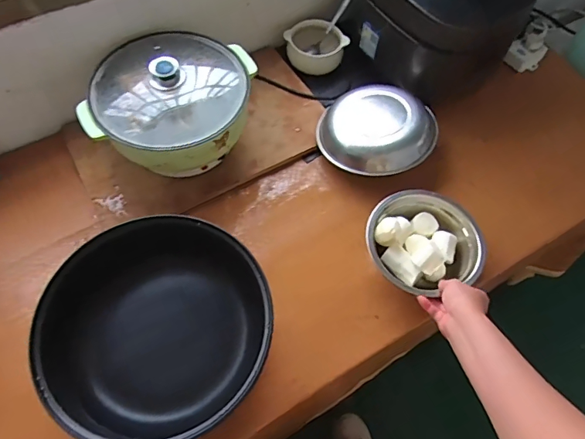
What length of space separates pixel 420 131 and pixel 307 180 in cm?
20.5

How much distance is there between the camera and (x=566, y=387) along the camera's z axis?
1.47 meters

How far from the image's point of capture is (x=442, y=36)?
2.257 feet

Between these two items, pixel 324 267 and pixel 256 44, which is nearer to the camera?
pixel 324 267

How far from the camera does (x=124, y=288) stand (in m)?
0.57

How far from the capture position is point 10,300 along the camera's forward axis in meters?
0.66

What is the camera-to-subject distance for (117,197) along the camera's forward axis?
0.72 m

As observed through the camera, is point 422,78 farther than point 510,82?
No

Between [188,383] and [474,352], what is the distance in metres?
0.36

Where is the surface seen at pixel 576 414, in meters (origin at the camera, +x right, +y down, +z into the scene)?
(0.256, 0.176, 0.394)

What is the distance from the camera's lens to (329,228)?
2.329 ft

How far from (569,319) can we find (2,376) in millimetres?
1574

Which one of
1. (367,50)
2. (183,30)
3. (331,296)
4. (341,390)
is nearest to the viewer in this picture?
(331,296)

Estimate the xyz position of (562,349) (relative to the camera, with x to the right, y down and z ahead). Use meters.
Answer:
(0.888, 0.428, 1.440)

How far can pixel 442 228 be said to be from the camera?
695mm

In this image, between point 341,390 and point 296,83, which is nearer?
point 296,83

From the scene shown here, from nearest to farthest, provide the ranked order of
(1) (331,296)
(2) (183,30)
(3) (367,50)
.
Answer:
1. (1) (331,296)
2. (2) (183,30)
3. (3) (367,50)

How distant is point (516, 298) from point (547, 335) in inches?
5.98

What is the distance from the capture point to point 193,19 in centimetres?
74.9

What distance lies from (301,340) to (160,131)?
0.37 metres

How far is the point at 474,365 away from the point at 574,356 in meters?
1.21

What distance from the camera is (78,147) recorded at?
0.75 m

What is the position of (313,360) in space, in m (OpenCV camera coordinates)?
(0.031, 0.206, 0.641)
